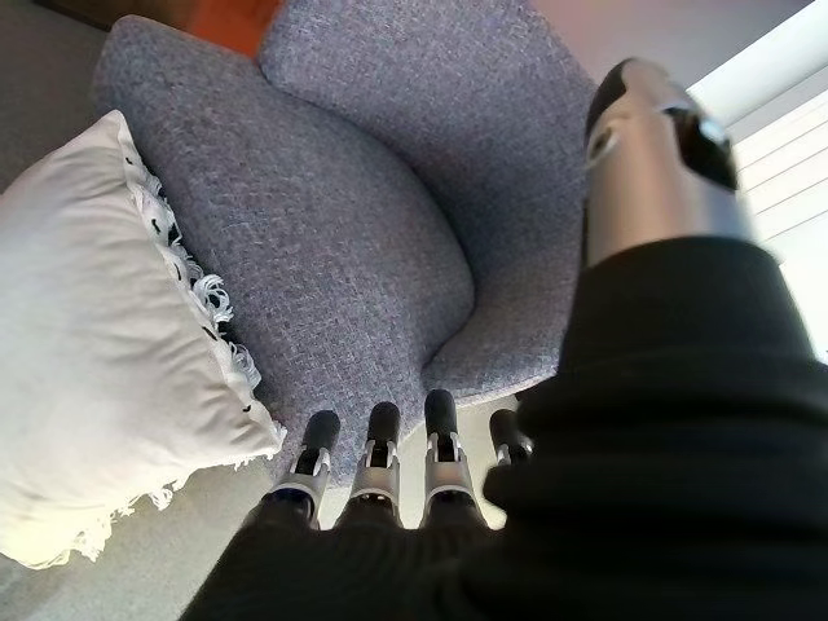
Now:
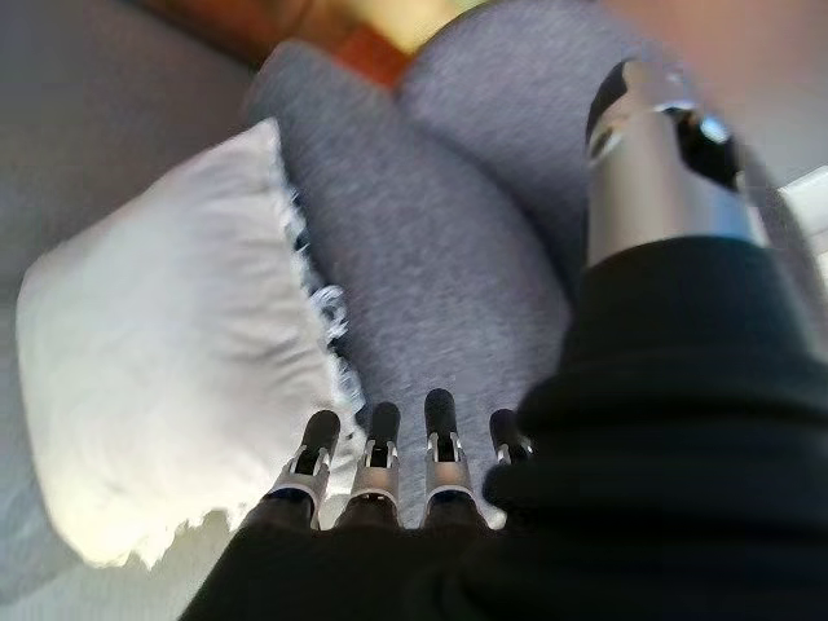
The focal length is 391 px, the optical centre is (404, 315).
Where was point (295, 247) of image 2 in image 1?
[167, 240]
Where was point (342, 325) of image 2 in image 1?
[228, 310]
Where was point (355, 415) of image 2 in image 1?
[252, 391]
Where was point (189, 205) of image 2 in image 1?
[40, 214]
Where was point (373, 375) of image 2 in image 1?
[264, 352]
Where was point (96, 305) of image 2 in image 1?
out of view
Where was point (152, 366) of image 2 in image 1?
[35, 379]
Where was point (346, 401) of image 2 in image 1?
[240, 380]
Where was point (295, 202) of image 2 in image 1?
[159, 194]
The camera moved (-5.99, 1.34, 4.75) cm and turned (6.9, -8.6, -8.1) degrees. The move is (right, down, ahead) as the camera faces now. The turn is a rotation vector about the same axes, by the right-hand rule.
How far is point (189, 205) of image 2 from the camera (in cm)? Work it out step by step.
In image 1: (40, 214)
Lens distortion: small
Corrected for the turn = (40, 214) rotated by (-6.9, 8.6, 8.1) degrees = (156, 232)
Disparity in x = 156 − 189 = -33 px
Pixels from centre = 156 − 404 = -248 px
Depth = (focal length × move right − pixels from centre × move ahead) ÷ disparity = (391 × (-5.99) − (-248) × 4.75) ÷ (-33) = (-2342.09 − (-1178)) ÷ (-33) = -1164.09 ÷ (-33) = 35.3 cm
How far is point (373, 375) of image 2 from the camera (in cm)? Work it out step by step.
In image 1: (264, 352)
Lens distortion: small
Corrected for the turn = (264, 352) rotated by (-6.9, 8.6, 8.1) degrees = (319, 382)
Disparity in x = 319 − 373 = -54 px
Pixels from centre = 319 − 404 = -85 px
Depth = (focal length × move right − pixels from centre × move ahead) ÷ disparity = (391 × (-5.99) − (-85) × 4.75) ÷ (-54) = (-2342.09 − (-403.75)) ÷ (-54) = -1938.34 ÷ (-54) = 35.9 cm
